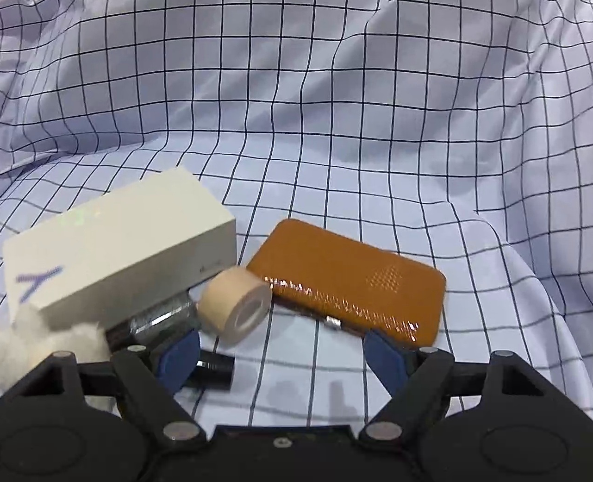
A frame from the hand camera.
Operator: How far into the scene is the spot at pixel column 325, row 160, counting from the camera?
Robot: 390 mm
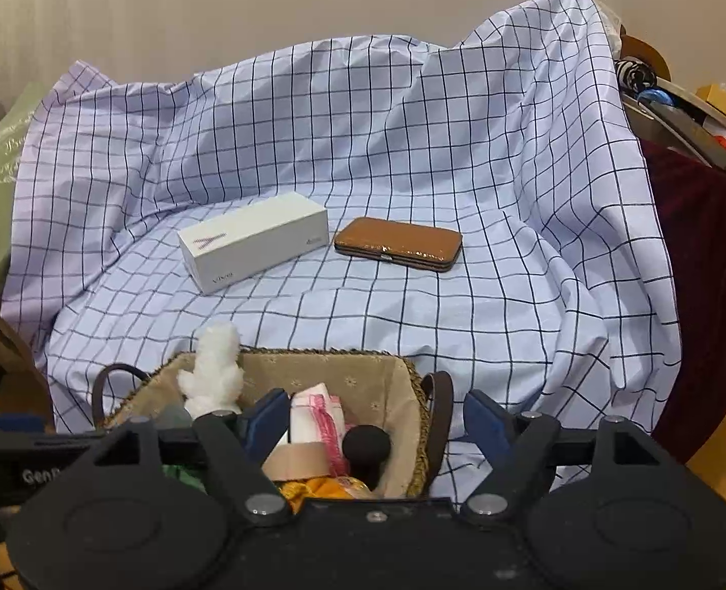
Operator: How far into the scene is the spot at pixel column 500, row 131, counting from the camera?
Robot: 531 mm
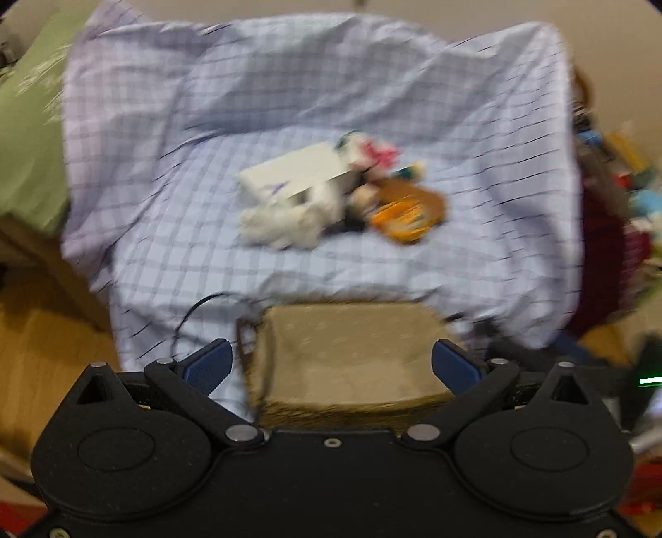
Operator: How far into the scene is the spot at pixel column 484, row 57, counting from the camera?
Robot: 455 mm
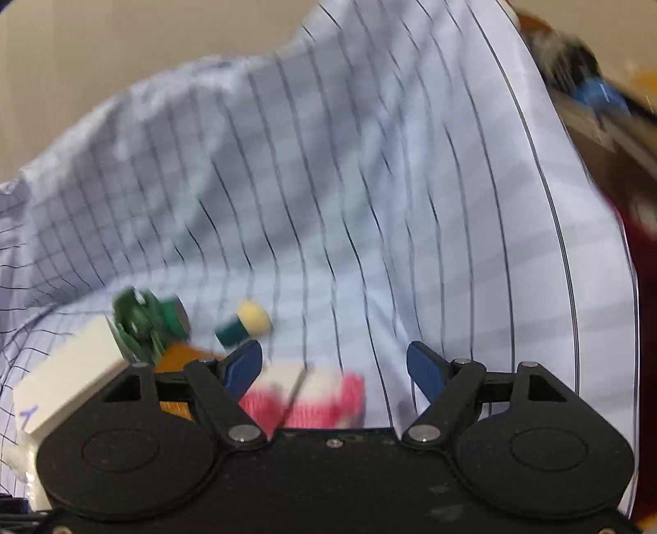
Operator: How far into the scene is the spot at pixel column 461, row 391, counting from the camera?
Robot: 72 mm
